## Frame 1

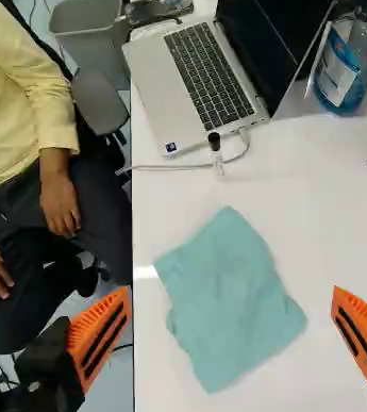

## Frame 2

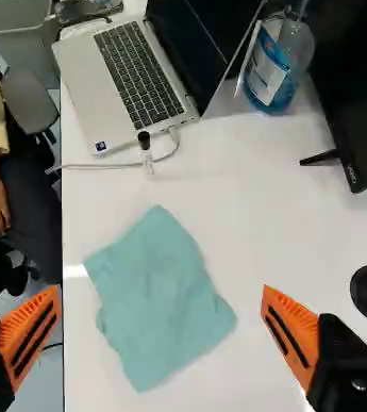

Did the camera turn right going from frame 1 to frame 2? Yes.
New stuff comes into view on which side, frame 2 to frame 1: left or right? Left.
